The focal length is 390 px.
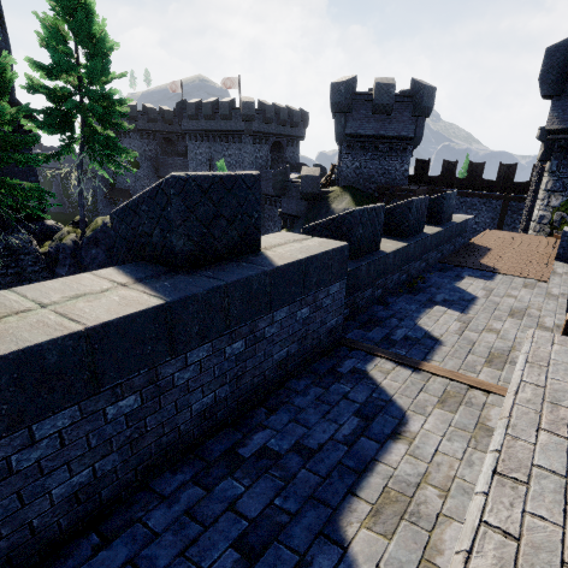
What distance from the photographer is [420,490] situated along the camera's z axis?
3.45 m

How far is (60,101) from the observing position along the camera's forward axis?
68.6 ft

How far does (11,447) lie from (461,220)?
1359 cm

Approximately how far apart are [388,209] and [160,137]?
54.8 metres

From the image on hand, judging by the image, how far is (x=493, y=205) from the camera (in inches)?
1041

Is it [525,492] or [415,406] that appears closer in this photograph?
[525,492]

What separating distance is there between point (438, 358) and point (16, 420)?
5403 millimetres

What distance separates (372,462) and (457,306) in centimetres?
543

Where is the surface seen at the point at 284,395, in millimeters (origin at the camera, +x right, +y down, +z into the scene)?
(17, 1475, 4963)

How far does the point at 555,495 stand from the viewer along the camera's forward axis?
2172mm

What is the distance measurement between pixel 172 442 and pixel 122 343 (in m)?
1.27

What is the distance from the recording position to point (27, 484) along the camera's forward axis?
2718 mm

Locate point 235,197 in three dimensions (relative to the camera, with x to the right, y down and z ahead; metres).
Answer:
(-0.55, -0.99, 4.69)

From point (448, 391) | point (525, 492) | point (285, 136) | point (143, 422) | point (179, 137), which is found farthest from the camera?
point (179, 137)

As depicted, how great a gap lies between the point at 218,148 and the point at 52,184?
47893mm

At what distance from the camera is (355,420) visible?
4.46m

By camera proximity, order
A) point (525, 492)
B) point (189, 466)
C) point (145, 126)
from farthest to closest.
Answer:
point (145, 126), point (189, 466), point (525, 492)

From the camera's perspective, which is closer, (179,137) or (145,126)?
(145,126)

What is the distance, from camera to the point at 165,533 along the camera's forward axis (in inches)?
120

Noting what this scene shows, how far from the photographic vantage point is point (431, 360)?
590 cm

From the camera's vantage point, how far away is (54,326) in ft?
9.39

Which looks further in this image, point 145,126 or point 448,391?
point 145,126

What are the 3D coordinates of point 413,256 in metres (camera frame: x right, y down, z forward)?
(3.29, -0.66, 9.63)
